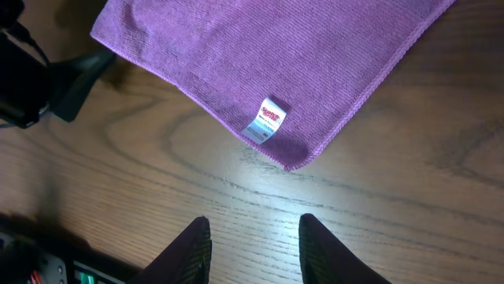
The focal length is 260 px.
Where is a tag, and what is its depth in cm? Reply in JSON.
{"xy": [263, 127], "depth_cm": 20.6}
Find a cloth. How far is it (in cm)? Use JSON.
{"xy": [307, 54], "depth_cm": 18.8}
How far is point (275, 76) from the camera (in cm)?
20.1
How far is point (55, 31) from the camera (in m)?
0.305
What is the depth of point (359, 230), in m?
0.191
